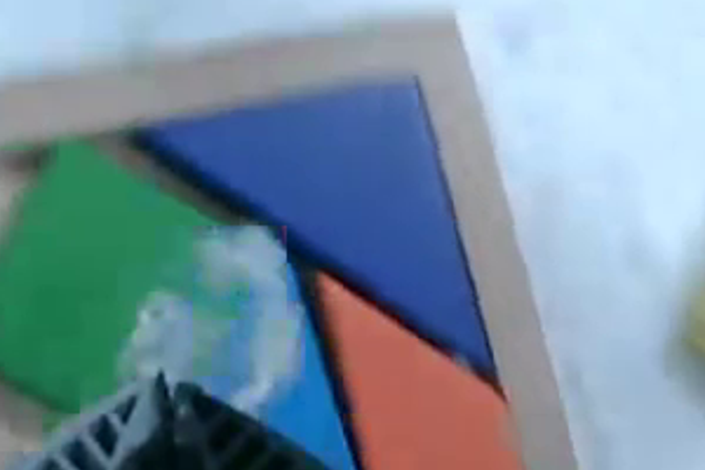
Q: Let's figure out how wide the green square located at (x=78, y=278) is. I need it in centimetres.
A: approx. 2.1 cm
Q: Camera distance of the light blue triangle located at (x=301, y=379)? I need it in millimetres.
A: approx. 151 mm
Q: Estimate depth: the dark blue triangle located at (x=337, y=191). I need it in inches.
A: approx. 6.2 in
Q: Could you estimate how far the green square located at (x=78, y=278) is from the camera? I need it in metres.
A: approx. 0.147 m
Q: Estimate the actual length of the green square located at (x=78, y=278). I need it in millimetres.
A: approx. 33 mm
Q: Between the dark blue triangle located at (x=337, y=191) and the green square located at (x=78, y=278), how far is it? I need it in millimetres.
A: approx. 40 mm
